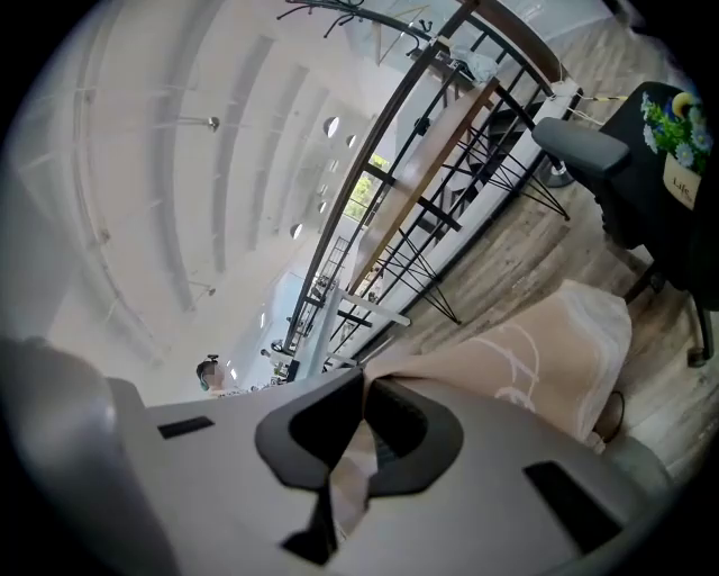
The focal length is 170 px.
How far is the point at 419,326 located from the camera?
1368 mm

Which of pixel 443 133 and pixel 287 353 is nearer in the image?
pixel 443 133

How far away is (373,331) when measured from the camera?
6.325ft

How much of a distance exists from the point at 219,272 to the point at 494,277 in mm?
5570

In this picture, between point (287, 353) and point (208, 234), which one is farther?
point (208, 234)

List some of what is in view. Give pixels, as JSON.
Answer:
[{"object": "tablecloth", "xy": [529, 360]}]

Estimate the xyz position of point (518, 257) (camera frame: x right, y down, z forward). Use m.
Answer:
(0.852, -0.154, 0.744)

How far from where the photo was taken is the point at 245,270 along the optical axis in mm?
4322

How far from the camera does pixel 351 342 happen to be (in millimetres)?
2315

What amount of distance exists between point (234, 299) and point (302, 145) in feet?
15.373

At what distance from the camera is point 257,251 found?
15.872 ft

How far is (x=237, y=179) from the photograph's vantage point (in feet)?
9.640

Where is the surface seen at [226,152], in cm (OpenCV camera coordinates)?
(-263.1, -255.4, 226.0)

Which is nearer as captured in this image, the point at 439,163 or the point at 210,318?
the point at 439,163

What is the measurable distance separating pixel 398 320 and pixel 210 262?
4534mm

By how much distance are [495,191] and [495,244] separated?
15.78 inches

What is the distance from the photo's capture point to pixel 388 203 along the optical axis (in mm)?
833

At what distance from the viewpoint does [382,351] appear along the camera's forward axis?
1.757 m
